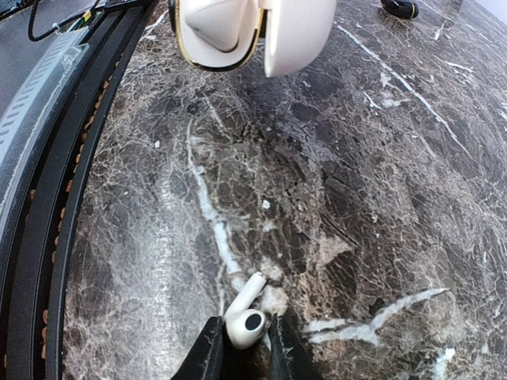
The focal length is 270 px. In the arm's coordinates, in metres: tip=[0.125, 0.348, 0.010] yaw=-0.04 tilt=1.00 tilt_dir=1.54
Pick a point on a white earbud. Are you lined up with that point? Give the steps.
White earbud: pixel (245, 324)
Going straight down, the gripper lands at: (246, 328)
Error right in the picture ~ 0.000 m
Error up in the picture ~ 0.001 m
Picture right, in the arm's axes = (cos(yaw), sin(yaw)) = (cos(-0.04), sin(-0.04)) = (0.999, -0.040)
Picture up, in the arm's axes = (-sin(yaw), cos(yaw)) = (0.040, 0.999)
Move = error right * picture right + error up * picture up = 0.000 * (0.999, -0.040) + 0.001 * (0.040, 0.999) = (0.000, 0.001) m
Target = tip + move = (0.125, 0.348) + (0.000, 0.001) = (0.125, 0.349) m
Length of the move = sqrt(0.000**2 + 0.001**2) = 0.001 m
Lined up (within 0.02 m)? 0.001 < 0.02, so yes
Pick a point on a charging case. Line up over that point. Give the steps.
Charging case: pixel (219, 32)
Going straight down, the gripper lands at: (246, 328)
Error right in the picture ~ -0.006 m
Error up in the picture ~ 0.058 m
Picture right, in the arm's axes = (cos(yaw), sin(yaw)) = (cos(-0.04), sin(-0.04)) = (0.999, -0.040)
Picture up, in the arm's axes = (-sin(yaw), cos(yaw)) = (0.040, 0.999)
Move = error right * picture right + error up * picture up = -0.006 * (0.999, -0.040) + 0.058 * (0.040, 0.999) = (-0.004, 0.058) m
Target = tip + move = (0.125, 0.348) + (-0.004, 0.058) = (0.121, 0.406) m
Length of the move = sqrt((-0.004)**2 + 0.058**2) = 0.058 m
Lined up before moving (within 0.02 m)? 0.058 >= 0.02, so no
